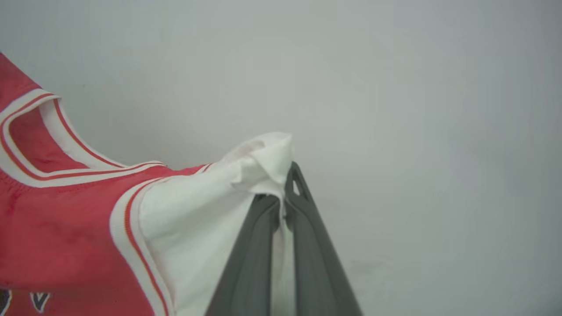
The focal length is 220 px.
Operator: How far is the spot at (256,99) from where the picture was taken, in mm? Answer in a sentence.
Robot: From the viewpoint of this photo, the spot at (256,99) is 410 mm away.
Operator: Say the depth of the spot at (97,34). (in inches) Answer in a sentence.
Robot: The spot at (97,34) lies at roughly 15.7 in from the camera.
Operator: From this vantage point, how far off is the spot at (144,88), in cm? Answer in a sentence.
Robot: Measured from the camera, the spot at (144,88) is 42.9 cm away.
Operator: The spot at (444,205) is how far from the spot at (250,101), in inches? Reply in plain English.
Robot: Straight-line distance, the spot at (250,101) to the spot at (444,205): 17.2 in.
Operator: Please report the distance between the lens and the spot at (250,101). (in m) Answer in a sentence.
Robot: The spot at (250,101) sits 0.413 m from the camera.
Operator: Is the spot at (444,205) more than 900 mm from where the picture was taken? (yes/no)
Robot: no
